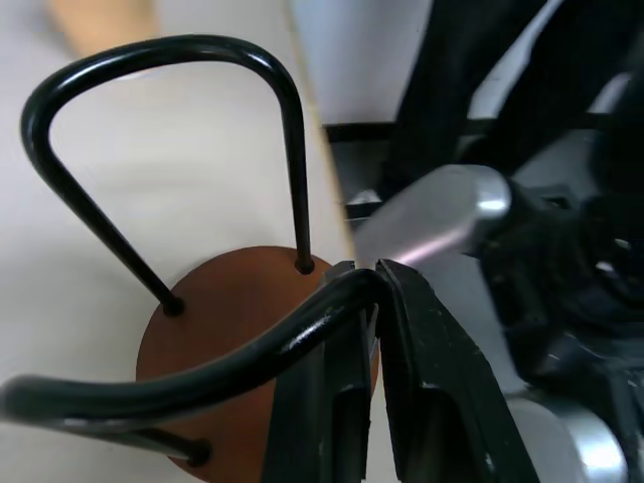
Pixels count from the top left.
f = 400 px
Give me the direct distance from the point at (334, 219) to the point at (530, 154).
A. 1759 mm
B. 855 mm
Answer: B
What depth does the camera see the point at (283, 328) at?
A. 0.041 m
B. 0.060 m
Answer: B
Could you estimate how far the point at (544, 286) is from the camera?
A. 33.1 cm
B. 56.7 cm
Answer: A
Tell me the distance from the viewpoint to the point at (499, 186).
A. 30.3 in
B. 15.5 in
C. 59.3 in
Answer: B
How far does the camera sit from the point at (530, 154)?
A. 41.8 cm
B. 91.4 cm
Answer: B
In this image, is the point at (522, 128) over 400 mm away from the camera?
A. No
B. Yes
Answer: B
